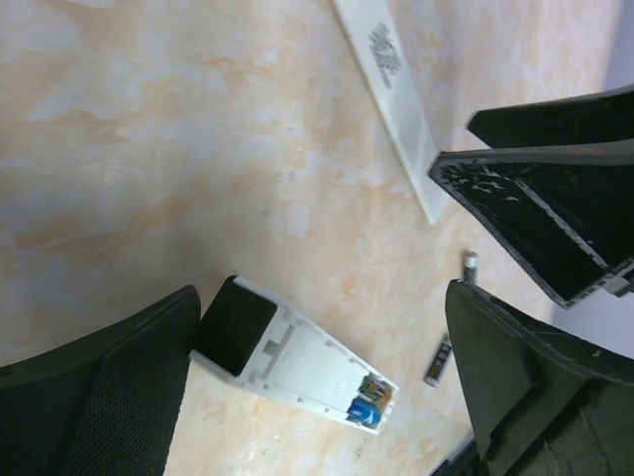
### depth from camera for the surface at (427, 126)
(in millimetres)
246 millimetres

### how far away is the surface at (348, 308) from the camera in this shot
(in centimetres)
22.8 centimetres

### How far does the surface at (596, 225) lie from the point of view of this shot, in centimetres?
16.0 centimetres

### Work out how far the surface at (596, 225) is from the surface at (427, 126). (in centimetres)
11.3 centimetres

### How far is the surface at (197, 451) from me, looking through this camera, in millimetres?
172 millimetres

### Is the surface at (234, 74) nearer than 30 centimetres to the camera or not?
yes

